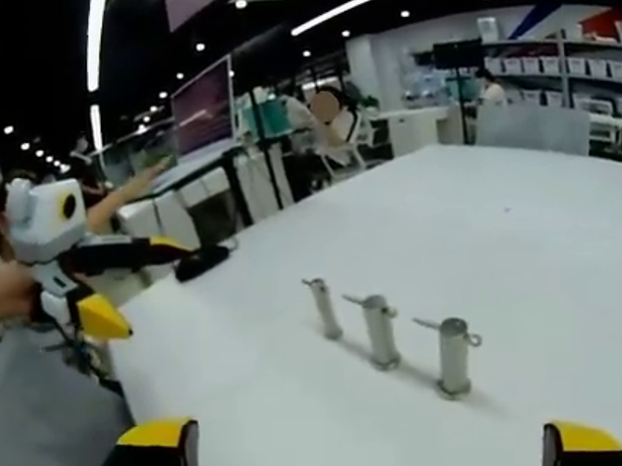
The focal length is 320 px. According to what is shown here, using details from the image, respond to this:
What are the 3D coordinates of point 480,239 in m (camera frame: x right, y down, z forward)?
(0.232, 0.004, 0.402)

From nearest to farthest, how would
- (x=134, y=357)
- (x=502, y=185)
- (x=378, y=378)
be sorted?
1. (x=378, y=378)
2. (x=134, y=357)
3. (x=502, y=185)

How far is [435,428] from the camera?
178 millimetres

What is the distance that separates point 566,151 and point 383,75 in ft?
19.297

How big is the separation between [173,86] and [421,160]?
218.14 inches

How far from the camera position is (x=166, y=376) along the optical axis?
0.310 metres

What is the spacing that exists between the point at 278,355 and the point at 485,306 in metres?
0.212

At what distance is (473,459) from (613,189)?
2.214ft

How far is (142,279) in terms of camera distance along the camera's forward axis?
2.859m

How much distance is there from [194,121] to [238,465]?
2.913 ft

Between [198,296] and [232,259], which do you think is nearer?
[198,296]

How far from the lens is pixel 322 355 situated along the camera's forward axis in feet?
0.928

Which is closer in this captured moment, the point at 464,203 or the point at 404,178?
the point at 464,203

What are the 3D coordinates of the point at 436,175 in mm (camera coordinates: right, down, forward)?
(304, -149, 749)

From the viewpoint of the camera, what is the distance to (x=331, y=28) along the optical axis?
534.1 cm

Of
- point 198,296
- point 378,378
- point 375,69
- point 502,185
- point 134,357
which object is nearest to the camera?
point 378,378

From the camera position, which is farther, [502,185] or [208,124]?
[208,124]

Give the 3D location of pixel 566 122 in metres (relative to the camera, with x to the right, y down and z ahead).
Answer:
(0.799, -0.409, 0.769)

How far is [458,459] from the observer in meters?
0.150

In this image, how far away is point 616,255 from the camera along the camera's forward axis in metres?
0.276

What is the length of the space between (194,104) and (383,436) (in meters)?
0.934

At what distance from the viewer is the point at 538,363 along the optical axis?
0.194 m

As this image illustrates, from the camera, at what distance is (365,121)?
3.648 m
